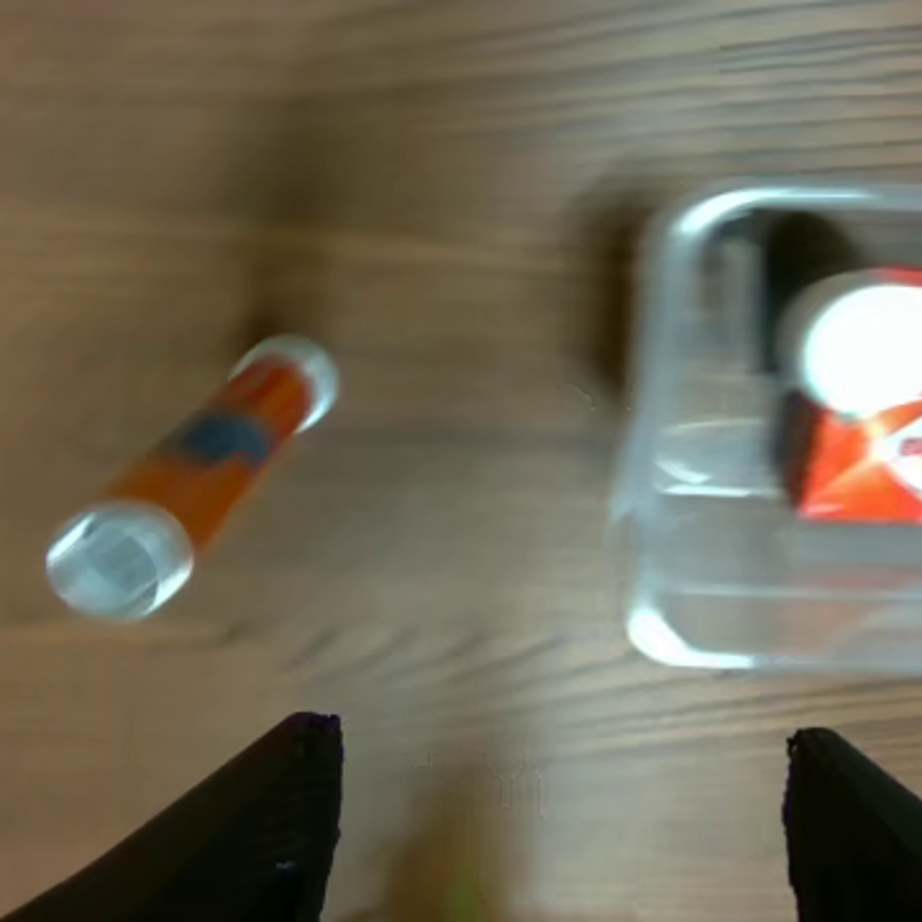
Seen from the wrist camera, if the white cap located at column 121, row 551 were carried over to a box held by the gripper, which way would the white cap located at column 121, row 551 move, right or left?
right

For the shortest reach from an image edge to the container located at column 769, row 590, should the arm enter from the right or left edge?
right

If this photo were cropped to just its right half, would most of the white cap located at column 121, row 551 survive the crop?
no

